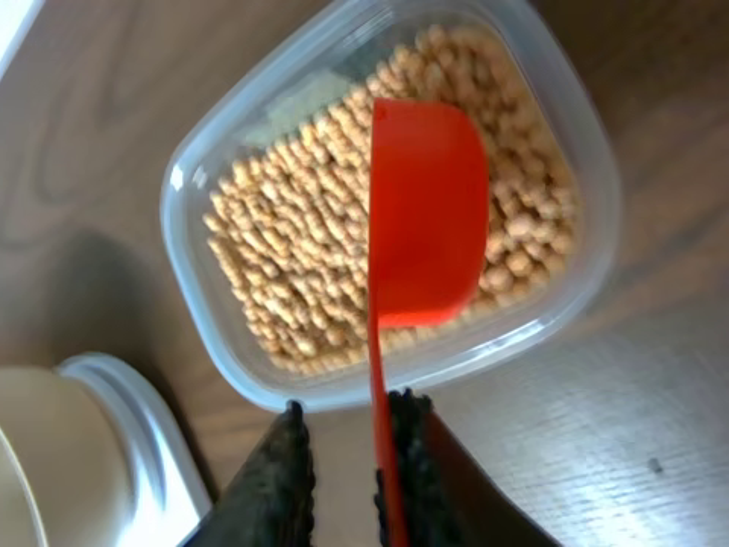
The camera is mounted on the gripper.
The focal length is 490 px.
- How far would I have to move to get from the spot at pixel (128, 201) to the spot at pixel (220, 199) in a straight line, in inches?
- 6.0 inches
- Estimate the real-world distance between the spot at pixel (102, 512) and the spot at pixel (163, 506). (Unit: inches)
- 1.9 inches
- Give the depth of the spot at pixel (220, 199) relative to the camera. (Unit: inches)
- 8.1 inches
